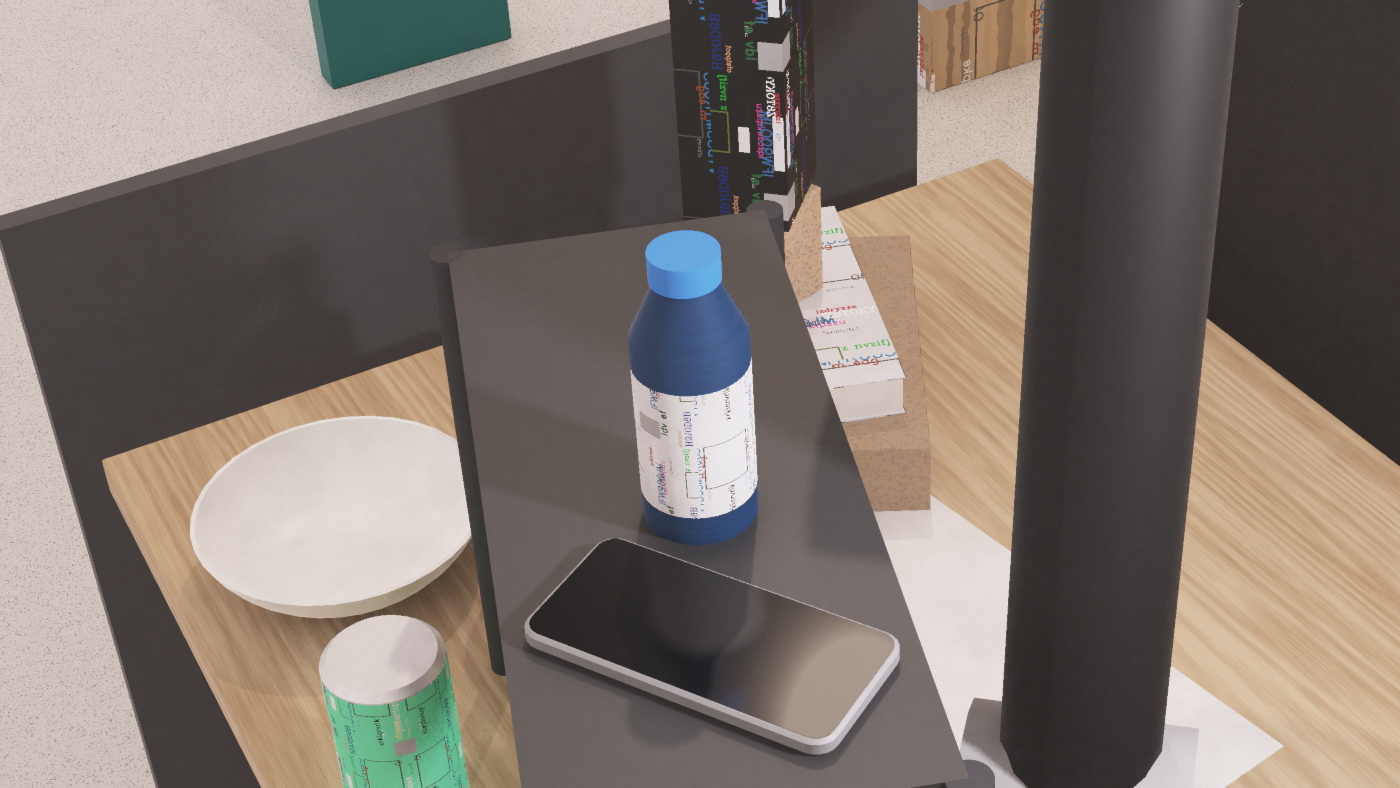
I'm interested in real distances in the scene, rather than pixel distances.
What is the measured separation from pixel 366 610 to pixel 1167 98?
2.177 feet

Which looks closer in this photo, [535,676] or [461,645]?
[535,676]

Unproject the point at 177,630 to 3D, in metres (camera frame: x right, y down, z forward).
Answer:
(-0.416, 0.189, 1.776)

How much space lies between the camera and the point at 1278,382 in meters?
1.494

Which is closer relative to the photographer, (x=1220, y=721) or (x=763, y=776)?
(x=763, y=776)

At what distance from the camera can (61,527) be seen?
2586 millimetres

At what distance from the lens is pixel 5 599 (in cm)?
248.9

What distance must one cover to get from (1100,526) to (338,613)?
1.829 ft

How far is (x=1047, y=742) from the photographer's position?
96.5cm

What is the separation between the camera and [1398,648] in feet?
4.219

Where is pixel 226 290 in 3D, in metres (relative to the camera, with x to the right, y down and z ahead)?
(-0.347, -0.076, 1.634)

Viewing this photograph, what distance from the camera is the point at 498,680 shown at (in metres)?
1.305

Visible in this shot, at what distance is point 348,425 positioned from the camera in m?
1.441

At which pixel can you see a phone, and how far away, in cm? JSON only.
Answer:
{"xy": [715, 644], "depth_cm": 88.6}

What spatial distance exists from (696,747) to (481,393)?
25.4 cm

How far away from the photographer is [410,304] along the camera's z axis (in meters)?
1.719

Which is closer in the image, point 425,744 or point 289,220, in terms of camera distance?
point 425,744

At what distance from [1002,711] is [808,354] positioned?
0.191 m

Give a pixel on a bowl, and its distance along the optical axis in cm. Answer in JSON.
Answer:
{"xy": [334, 516], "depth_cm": 142.7}
